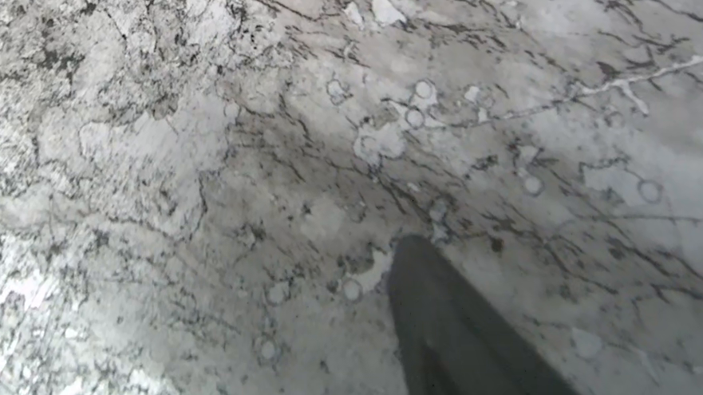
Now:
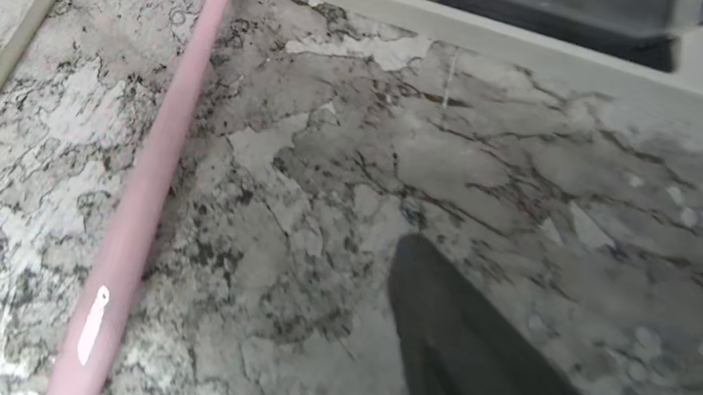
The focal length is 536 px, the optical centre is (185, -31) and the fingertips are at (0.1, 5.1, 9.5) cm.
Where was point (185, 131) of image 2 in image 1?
out of view
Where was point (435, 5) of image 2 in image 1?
out of view
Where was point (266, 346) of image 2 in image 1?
[101, 129]
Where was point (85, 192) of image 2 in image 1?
out of view
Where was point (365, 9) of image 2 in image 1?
out of view
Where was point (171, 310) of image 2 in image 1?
[18, 109]
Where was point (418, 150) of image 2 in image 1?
out of view
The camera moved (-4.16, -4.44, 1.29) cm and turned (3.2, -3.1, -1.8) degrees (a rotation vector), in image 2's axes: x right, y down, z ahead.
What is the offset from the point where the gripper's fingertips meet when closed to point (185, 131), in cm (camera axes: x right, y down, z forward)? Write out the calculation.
In image 1: out of view, so can't triangulate
Estimated depth ≈ 17.0 cm
Right of the camera ≈ 0.0 cm
Down from the camera ≈ 4.8 cm
Offset = (right, down, depth) - fingertips = (0.0, 4.8, 17.0) - (0.1, 5.1, 9.5) = (-0.1, -0.3, 7.5) cm
Between the fingers? no
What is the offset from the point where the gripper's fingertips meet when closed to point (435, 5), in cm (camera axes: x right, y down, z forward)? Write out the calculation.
In image 1: out of view, so can't triangulate
Estimated depth ≈ 15.6 cm
Right of the camera = (x - centre x) · depth / focal length = (435 - 185) · 15.6 / 536 = 7.3 cm
Down from the camera = (y - centre y) · depth / focal length = (5 - (-31)) · 15.6 / 536 = 1.0 cm
Offset = (right, down, depth) - fingertips = (7.3, 1.0, 15.6) - (0.1, 5.1, 9.5) = (7.2, -4.1, 6.1) cm
Between the fingers? no
